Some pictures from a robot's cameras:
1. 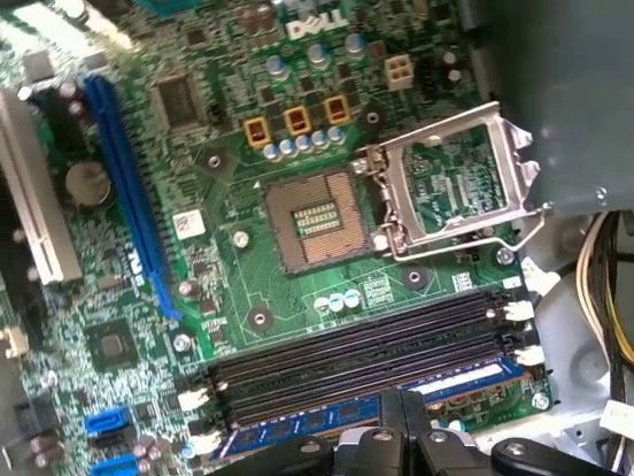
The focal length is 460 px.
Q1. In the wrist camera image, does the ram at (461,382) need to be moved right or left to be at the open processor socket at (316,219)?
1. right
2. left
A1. 2. left

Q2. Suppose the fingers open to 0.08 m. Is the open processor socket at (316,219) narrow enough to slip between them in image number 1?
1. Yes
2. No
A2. 1. Yes

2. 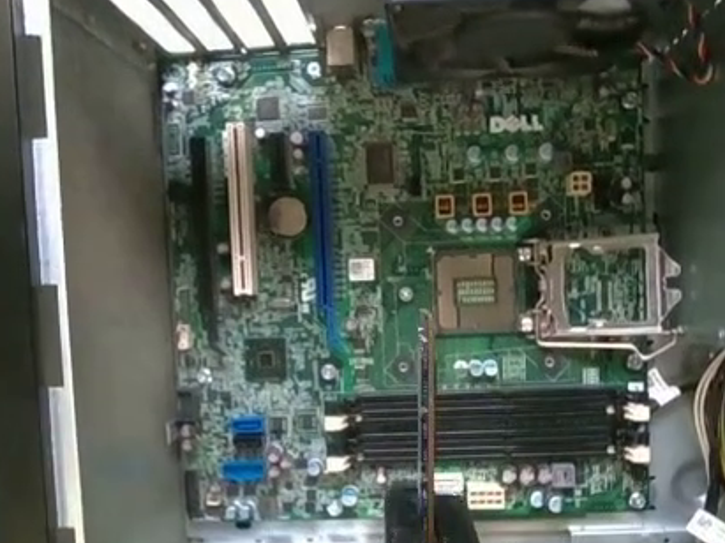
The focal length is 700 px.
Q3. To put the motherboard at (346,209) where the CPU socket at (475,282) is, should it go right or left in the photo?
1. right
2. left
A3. 1. right

